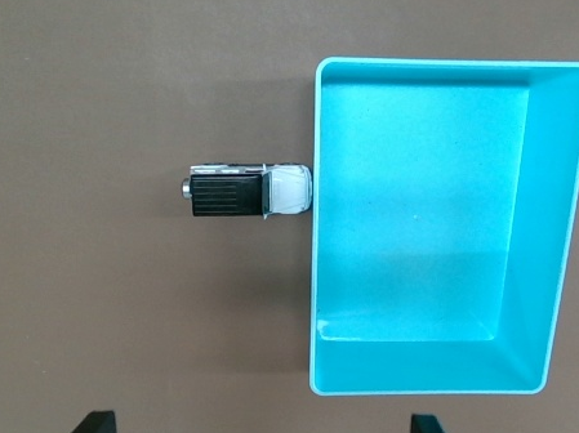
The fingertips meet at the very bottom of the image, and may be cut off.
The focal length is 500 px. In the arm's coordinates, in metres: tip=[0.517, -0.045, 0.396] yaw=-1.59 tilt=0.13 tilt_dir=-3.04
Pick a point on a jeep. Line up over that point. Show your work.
Jeep: pixel (245, 192)
Where the gripper would land: (281, 216)
Offset right in the image ≈ -0.035 m
Offset up in the image ≈ 0.029 m
Image right, in the arm's axes = (cos(yaw), sin(yaw)) = (cos(-1.59), sin(-1.59)) = (-0.019, -1.000)
Image up, in the arm's axes = (-sin(yaw), cos(yaw)) = (1.000, -0.019)
Move = offset right * image right + offset up * image up = -0.035 * (-0.019, -1.000) + 0.029 * (1.000, -0.019) = (0.030, 0.034) m
Target = tip + move = (0.517, -0.045) + (0.030, 0.034) = (0.547, -0.011) m
Distance to move = sqrt(0.030^2 + 0.034^2) = 0.045 m
Lined up before moving (within 0.02 m)? 0.045 >= 0.02, so no
